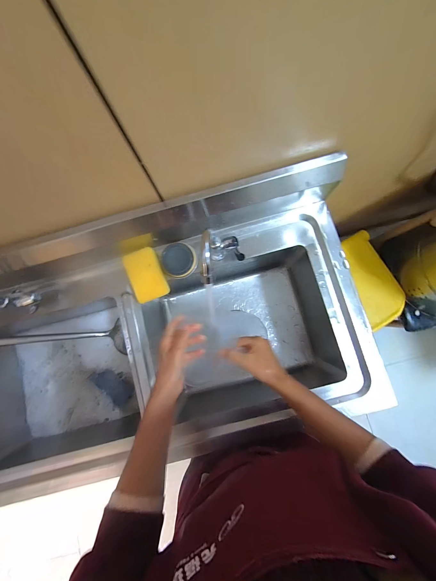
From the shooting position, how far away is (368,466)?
30.4 cm

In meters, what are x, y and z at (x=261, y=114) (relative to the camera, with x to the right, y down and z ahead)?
(0.108, -0.437, 0.572)

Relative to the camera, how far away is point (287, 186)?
0.50 meters

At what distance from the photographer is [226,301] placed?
2.304 ft

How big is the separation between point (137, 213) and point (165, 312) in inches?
13.08

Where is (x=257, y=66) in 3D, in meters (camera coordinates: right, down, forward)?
(0.091, -0.513, 0.528)

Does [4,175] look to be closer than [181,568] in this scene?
No

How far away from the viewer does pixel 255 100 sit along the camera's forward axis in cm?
56.2

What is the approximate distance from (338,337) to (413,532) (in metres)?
0.35

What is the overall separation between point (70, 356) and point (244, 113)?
2.706 feet

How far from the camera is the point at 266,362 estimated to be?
40.9 centimetres

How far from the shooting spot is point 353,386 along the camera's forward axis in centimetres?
47.8

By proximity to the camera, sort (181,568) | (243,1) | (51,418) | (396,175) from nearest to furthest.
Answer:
(181,568) → (243,1) → (396,175) → (51,418)

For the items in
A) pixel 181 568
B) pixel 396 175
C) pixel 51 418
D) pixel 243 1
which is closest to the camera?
pixel 181 568

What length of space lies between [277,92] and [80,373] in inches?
35.81

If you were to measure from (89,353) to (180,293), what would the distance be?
31.7 cm

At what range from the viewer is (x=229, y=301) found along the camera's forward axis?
0.70m

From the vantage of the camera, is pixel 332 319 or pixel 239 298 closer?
pixel 332 319

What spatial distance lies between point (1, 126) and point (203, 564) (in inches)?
42.42

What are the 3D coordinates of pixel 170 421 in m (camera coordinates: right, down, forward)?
(-0.073, 0.200, 0.354)

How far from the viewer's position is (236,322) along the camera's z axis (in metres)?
0.66

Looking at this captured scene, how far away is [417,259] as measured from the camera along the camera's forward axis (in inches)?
29.67
